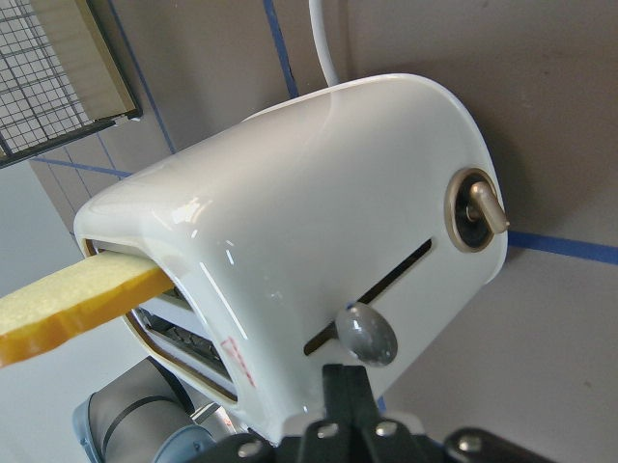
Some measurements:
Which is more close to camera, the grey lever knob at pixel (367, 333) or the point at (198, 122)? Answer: grey lever knob at pixel (367, 333)
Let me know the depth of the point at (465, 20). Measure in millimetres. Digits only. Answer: 210
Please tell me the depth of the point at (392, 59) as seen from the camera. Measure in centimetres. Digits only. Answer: 24.9
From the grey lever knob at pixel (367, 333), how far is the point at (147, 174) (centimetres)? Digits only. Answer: 14.1
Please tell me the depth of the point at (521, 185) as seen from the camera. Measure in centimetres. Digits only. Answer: 23.2
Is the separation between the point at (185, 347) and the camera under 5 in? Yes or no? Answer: no
